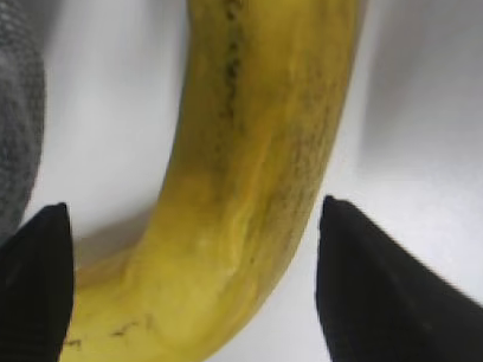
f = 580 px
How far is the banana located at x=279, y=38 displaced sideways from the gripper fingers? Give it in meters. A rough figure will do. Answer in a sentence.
Relative to the jaws, the side-to-side position of the banana located at x=279, y=38 is 0.02m right.
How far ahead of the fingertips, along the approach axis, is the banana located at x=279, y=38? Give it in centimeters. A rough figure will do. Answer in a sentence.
The approach depth from the fingertips to the banana located at x=279, y=38 is about 1cm.
